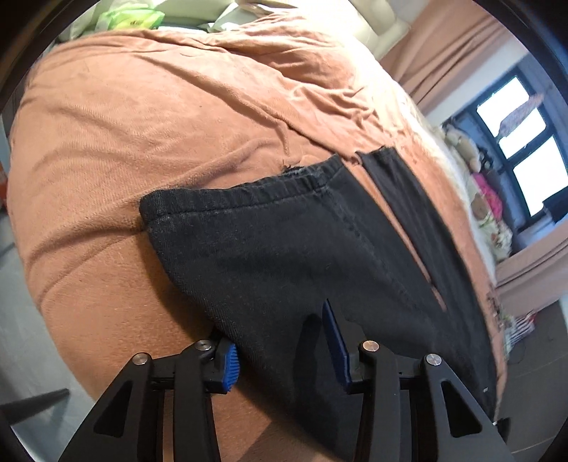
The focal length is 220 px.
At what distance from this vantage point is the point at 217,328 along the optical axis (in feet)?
0.291

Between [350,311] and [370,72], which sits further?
[370,72]

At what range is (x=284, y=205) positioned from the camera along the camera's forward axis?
0.492 ft

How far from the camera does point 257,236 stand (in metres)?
0.122

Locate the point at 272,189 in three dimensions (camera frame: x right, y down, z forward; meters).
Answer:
(-0.009, -0.039, 0.149)

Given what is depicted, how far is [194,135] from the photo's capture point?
0.475 feet

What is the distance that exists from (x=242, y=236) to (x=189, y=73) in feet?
0.744

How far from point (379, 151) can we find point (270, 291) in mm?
351

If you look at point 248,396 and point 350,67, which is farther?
point 350,67

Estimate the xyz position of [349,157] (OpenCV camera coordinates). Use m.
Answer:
(0.090, -0.121, 0.276)

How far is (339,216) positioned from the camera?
182 millimetres

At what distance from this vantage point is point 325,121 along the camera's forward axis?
1.025 feet

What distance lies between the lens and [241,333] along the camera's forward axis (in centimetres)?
8.7

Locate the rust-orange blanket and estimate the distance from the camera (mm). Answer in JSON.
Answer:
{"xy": [149, 121], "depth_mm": 128}

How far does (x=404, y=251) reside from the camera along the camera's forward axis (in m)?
0.226

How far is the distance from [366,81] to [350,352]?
60.8 centimetres

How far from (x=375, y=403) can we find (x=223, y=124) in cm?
21.5
